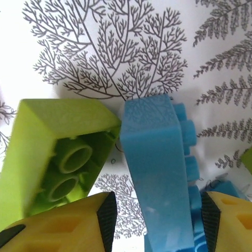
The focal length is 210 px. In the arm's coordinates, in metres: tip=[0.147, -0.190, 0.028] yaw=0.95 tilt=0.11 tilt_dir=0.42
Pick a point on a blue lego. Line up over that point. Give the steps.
Blue lego: at (153, 168)
Spot straight below the gripper: (159, 201)
Gap right in the picture ≈ -0.003 m
Gap up in the picture ≈ 0.030 m
Picture right, in the arm's axes = (cos(yaw), sin(yaw)) = (cos(0.95), sin(0.95)) = (0.582, 0.813)
Picture up, in the arm's axes = (-sin(yaw), cos(yaw)) = (-0.813, 0.582)
Move = gap right · picture right + gap up · picture up = -0.003 · (0.582, 0.813) + 0.030 · (-0.813, 0.582) = (-0.026, 0.015) m
New position = tip + move = (0.147, -0.190) + (-0.026, 0.015) = (0.121, -0.175) m
Length of the move = √((-0.026)² + 0.015²) = 0.030 m
Lined up before the move (within 0.02 m)? 0.030 ≥ 0.02, so no
